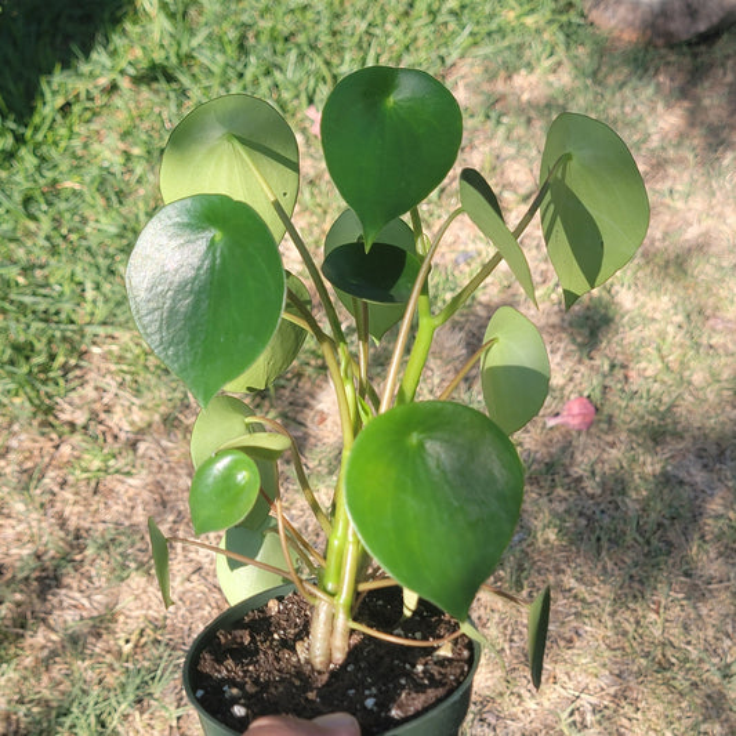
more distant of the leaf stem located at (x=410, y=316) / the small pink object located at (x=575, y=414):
small pink object
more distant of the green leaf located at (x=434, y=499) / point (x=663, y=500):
point (x=663, y=500)
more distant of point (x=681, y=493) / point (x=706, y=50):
point (x=706, y=50)
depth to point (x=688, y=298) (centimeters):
97.1
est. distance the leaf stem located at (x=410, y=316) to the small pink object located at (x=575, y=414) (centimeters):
43.3
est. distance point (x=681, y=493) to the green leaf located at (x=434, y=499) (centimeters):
45.9
